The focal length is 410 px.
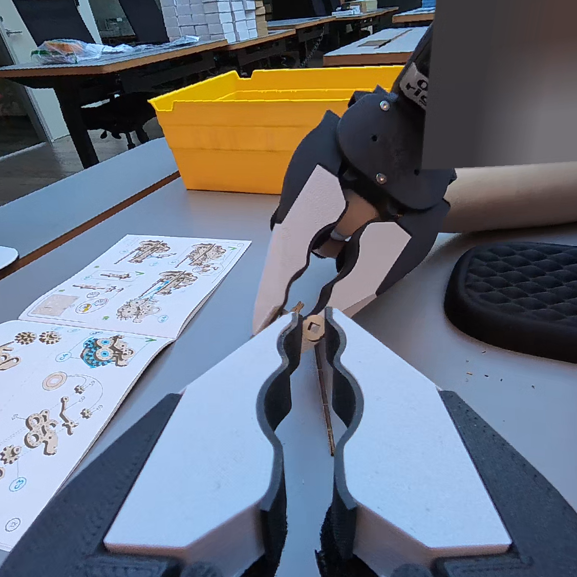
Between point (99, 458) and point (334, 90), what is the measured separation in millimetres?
634

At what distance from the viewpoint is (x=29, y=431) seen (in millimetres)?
237

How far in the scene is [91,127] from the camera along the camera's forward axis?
2806 mm

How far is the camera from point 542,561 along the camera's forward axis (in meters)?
0.05

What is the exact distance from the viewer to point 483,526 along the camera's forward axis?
0.195 ft

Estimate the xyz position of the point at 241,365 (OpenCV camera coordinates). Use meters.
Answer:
(-0.012, 0.020, 0.104)

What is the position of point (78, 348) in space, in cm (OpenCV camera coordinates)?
(-14.4, 4.4, 29.1)

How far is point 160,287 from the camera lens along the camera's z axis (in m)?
0.36

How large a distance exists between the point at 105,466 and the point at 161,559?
24 mm

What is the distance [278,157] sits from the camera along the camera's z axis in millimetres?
493

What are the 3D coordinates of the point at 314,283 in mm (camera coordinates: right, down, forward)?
(23, -1, 347)

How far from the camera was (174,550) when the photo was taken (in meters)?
0.06

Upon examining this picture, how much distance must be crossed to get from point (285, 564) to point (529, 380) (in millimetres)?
173

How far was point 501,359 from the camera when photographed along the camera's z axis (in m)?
0.25

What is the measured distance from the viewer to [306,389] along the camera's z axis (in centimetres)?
24.3
